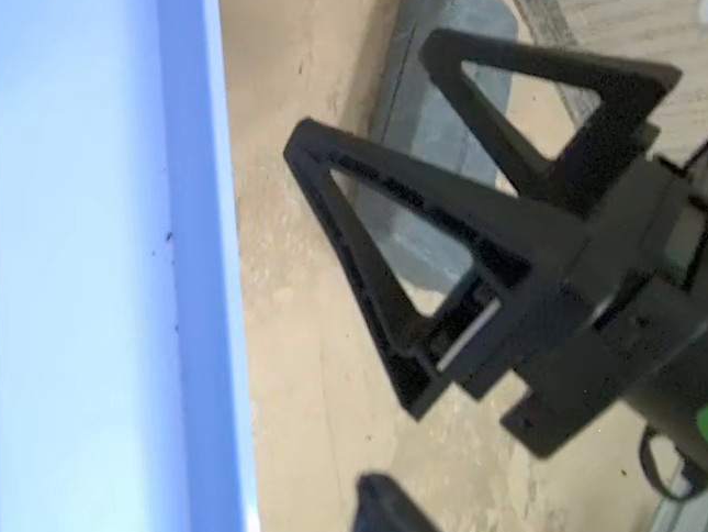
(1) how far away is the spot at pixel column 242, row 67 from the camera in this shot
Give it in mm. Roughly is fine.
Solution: 354
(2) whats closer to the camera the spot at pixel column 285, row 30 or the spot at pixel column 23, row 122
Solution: spot at pixel column 23, row 122
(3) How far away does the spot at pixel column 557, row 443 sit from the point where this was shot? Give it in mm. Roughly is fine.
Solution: 240
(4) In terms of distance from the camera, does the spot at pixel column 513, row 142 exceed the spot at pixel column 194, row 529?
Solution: yes
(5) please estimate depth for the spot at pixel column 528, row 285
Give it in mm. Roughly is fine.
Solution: 198
